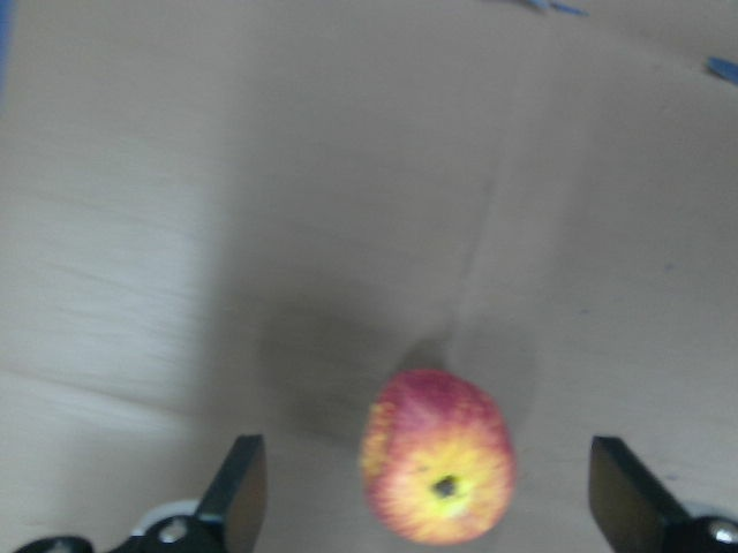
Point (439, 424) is 0.05 m above the table.
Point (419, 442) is 0.05 m above the table.
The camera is 0.26 m above the table.
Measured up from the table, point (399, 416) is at 0.04 m.
